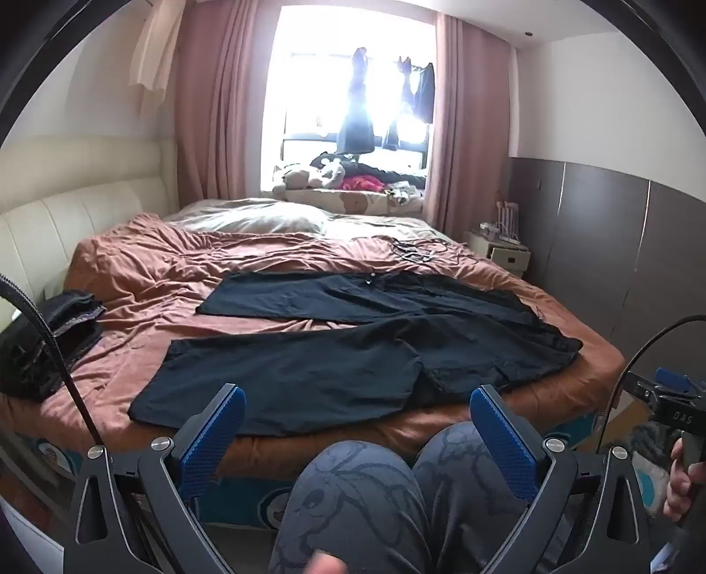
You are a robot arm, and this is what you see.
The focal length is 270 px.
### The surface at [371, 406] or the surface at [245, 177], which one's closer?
The surface at [371, 406].

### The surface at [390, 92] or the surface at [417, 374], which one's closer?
The surface at [417, 374].

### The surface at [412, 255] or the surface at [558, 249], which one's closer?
The surface at [412, 255].

